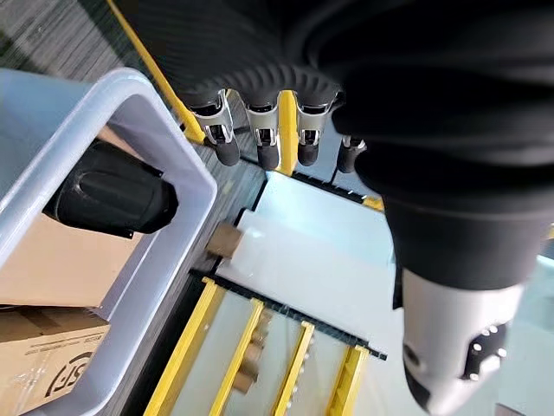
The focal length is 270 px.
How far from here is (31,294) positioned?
29.2 centimetres

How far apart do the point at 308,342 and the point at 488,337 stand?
1.550 metres

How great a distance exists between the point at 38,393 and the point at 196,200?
1.150 ft

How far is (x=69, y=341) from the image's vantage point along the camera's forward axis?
1.161 ft

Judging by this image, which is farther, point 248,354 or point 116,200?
point 248,354

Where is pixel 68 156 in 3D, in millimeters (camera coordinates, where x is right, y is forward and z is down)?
(-167, 212, -52)

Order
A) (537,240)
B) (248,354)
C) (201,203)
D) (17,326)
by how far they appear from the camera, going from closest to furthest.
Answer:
(537,240) → (17,326) → (201,203) → (248,354)

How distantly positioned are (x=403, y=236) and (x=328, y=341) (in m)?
1.646

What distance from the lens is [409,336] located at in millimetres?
79

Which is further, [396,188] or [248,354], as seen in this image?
[248,354]

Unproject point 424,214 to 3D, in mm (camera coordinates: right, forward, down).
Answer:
(31, 60, -2)

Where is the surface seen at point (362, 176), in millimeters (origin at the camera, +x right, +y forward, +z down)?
(21, 72, -13)

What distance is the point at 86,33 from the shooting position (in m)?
0.666

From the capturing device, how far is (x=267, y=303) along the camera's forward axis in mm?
1526

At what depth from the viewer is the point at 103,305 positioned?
0.449 metres

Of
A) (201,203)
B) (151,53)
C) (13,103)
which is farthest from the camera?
(201,203)

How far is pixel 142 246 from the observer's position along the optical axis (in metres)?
0.489

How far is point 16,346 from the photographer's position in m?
0.282

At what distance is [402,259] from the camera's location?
0.073 meters

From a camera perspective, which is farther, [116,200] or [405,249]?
[116,200]

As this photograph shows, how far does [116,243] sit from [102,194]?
9.4cm

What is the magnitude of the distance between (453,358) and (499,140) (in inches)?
2.11

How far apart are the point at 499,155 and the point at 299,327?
1.608 metres
